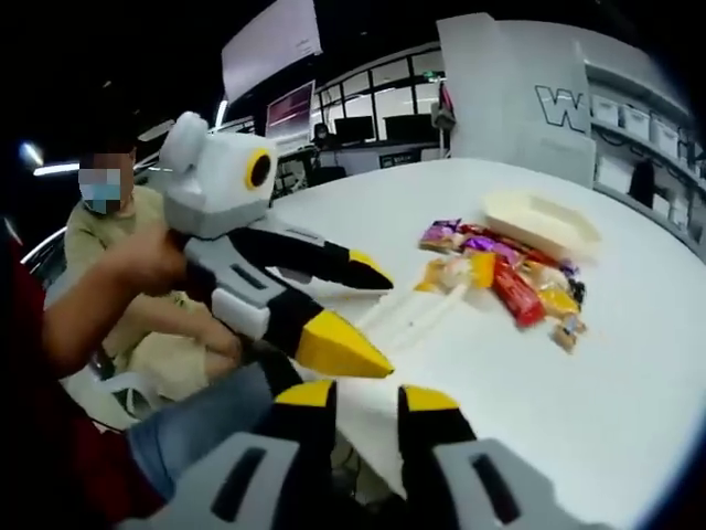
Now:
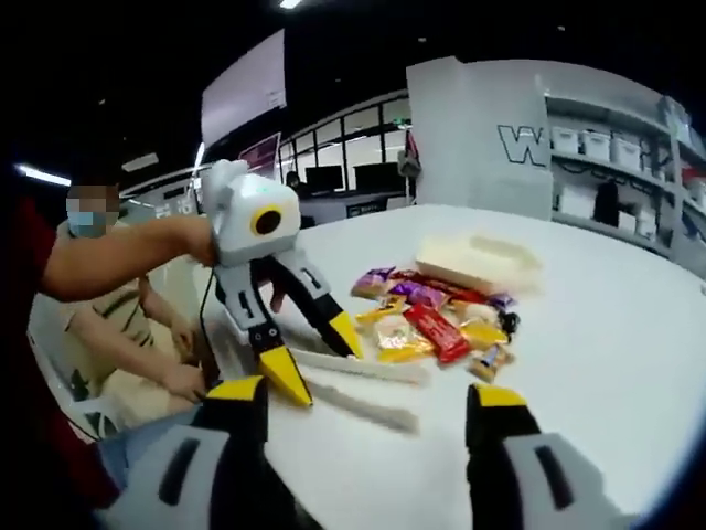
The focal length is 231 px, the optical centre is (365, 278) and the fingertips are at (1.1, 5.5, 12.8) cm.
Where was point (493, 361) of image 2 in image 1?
[573, 330]
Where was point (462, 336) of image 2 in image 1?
[539, 299]
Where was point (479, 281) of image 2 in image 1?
[551, 244]
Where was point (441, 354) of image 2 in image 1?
[519, 317]
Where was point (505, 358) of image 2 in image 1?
[582, 327]
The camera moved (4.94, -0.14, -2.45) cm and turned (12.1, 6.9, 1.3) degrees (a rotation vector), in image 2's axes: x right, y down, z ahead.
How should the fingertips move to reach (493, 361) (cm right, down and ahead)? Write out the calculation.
Same point in image 1: (573, 330)
Lens distortion: too large to triangulate
Depth by eye: about 15.9 cm
Right of the camera: about 10.5 cm
Down from the camera: about 6.8 cm
From the fingertips = (right, down, depth) - fingertips = (10.5, 6.8, 15.9) - (1.1, 5.5, 12.8) = (9.4, 1.3, 3.1) cm
Between the fingers? no
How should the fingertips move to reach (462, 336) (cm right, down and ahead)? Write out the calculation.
Same point in image 1: (539, 299)
Lens distortion: too large to triangulate
Depth by eye: about 18.9 cm
Right of the camera: about 8.7 cm
Down from the camera: about 5.2 cm
From the fingertips = (right, down, depth) - fingertips = (8.7, 5.2, 18.9) - (1.1, 5.5, 12.8) = (7.6, -0.3, 6.1) cm
Between the fingers? no
